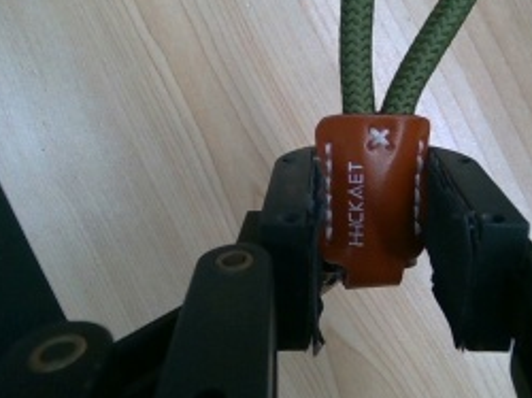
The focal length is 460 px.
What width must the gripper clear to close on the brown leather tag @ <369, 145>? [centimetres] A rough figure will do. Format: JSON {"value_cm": 2}
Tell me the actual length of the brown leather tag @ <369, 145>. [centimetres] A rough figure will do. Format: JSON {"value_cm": 3}
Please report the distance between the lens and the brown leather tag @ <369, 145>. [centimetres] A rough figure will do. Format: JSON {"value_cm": 9}
